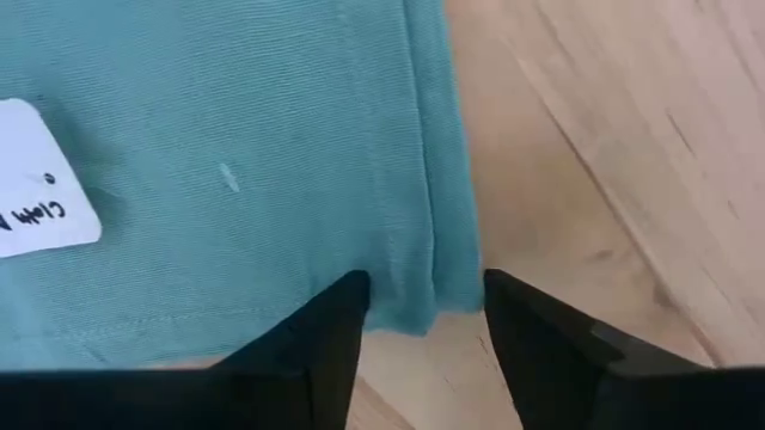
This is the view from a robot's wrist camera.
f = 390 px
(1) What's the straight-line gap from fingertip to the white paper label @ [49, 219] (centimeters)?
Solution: 9.4 centimeters
